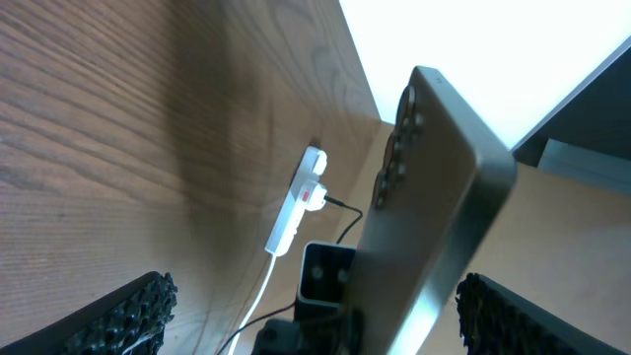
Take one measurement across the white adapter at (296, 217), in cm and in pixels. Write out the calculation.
Physical size: about 20.9 cm
Edges: (282, 254), (324, 152)
Size in pixels = sqrt((324 - 282)^2 + (254 - 152)^2) = 110 px
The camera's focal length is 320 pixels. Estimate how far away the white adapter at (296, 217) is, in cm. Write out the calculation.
Distance = focal length * physical size / size in pixels = 320 * 20.9 / 110 = 60.8 cm
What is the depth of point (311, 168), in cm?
57.7
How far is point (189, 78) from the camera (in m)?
0.29
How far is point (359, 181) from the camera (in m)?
0.99
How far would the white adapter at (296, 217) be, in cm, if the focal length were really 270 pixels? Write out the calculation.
Distance = focal length * physical size / size in pixels = 270 * 20.9 / 110 = 51.3 cm
